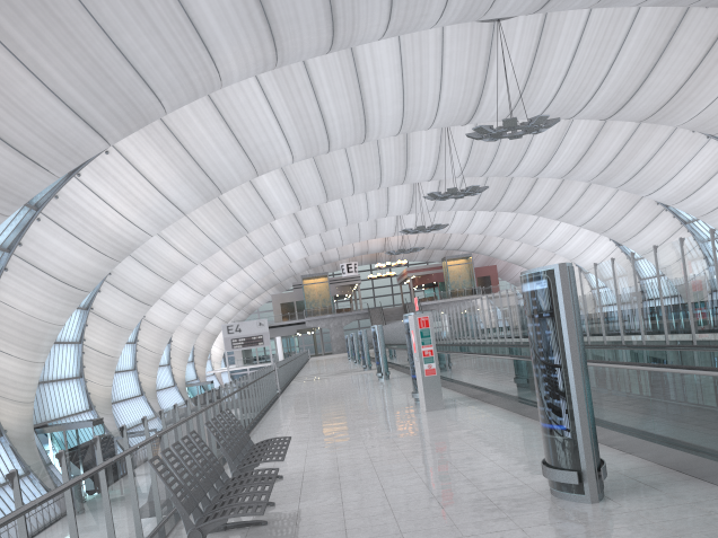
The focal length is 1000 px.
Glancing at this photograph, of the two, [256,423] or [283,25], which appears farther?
[283,25]

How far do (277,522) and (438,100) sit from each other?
4122 centimetres

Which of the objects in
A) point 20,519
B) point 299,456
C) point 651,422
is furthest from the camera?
point 299,456

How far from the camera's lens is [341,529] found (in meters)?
7.98

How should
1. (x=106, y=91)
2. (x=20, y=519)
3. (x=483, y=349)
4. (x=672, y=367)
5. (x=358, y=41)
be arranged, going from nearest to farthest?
1. (x=20, y=519)
2. (x=672, y=367)
3. (x=483, y=349)
4. (x=106, y=91)
5. (x=358, y=41)

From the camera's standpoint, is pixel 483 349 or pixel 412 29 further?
pixel 412 29

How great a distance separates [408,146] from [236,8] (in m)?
35.8

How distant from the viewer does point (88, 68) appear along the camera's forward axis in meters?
28.5

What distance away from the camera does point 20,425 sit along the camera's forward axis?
4871cm

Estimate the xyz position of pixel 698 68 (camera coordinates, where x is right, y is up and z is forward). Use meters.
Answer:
(15.85, 9.36, 47.03)

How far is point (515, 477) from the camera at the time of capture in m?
9.38

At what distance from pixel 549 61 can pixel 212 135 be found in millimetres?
15727

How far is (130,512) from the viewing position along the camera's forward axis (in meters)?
7.99

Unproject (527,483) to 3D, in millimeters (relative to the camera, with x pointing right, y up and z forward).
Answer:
(1534, -1948, 8969)

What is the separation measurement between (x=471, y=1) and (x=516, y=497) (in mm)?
26998

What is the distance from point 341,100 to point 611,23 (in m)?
12.4

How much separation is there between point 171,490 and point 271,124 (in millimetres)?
40777

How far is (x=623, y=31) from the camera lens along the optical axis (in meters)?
44.9

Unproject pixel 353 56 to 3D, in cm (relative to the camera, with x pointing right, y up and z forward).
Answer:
(-21, 916, 4396)

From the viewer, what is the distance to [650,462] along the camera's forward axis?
915 centimetres

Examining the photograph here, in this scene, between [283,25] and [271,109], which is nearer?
[283,25]

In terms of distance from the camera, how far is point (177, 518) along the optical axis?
9640 mm

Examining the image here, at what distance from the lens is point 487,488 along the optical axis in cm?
896
